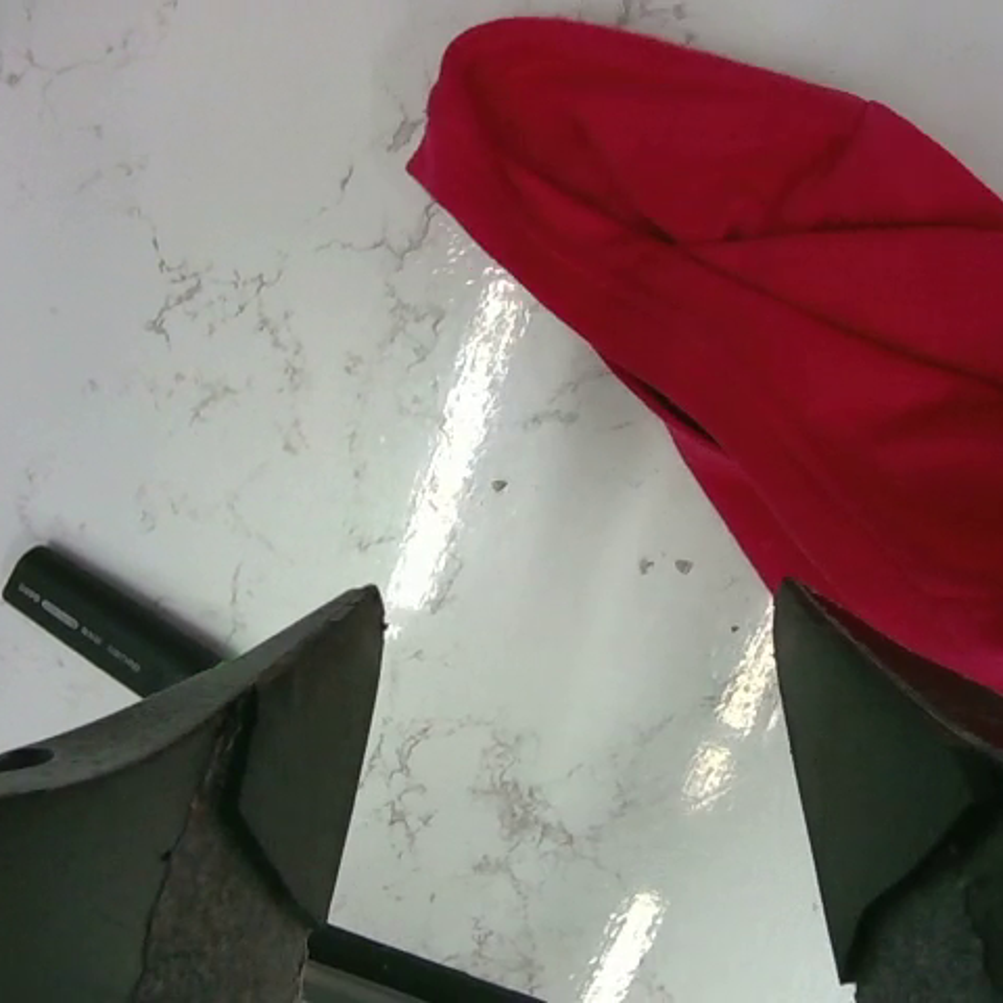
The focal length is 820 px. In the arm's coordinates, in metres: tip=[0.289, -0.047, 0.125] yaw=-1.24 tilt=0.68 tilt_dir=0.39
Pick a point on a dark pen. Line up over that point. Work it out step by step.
Dark pen: at (103, 627)
Where the gripper would land: (597, 493)
Error right in the picture ≈ -0.164 m
Error up in the picture ≈ -0.044 m
Picture right, in the arm's axes = (cos(yaw), sin(yaw)) = (cos(-1.24), sin(-1.24)) = (0.325, -0.946)
Picture up, in the arm's axes = (-sin(yaw), cos(yaw)) = (0.946, 0.325)
Move = error right * picture right + error up * picture up = -0.164 * (0.325, -0.946) + (-0.044) * (0.946, 0.325) = (-0.095, 0.141) m
New position = tip + move = (0.289, -0.047) + (-0.095, 0.141) = (0.194, 0.094) m
Length of the move = sqrt((-0.095)^2 + 0.141^2) = 0.170 m
Lined up already (within 0.02 m)? 0.170 >= 0.02, so no
